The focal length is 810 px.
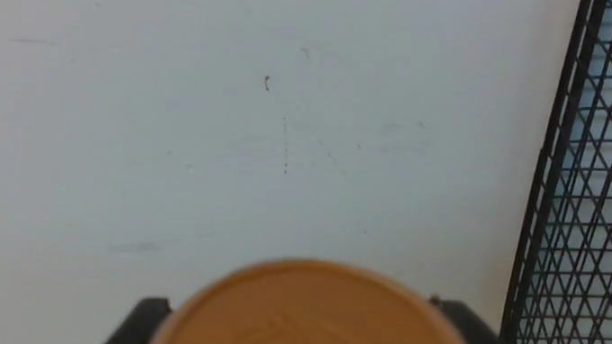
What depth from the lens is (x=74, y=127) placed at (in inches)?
12.32

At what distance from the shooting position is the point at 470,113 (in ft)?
1.052

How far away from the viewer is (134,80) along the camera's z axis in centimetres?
30.2

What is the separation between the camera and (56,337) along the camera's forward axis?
376 millimetres

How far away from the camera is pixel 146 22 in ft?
0.942

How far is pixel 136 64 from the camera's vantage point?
11.71 inches

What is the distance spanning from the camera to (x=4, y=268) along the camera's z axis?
1.158ft

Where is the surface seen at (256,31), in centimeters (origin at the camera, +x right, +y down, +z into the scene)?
(-1.8, -5.1, 29.3)

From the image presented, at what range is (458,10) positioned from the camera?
292mm

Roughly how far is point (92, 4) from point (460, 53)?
13.5 cm

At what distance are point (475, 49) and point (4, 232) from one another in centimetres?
20.8

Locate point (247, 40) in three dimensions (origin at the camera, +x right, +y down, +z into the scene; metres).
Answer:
(-0.022, -0.048, 0.295)

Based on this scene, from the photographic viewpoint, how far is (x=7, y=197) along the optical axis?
0.333 metres

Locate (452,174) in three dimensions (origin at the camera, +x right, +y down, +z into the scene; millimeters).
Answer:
(60, 1, 337)
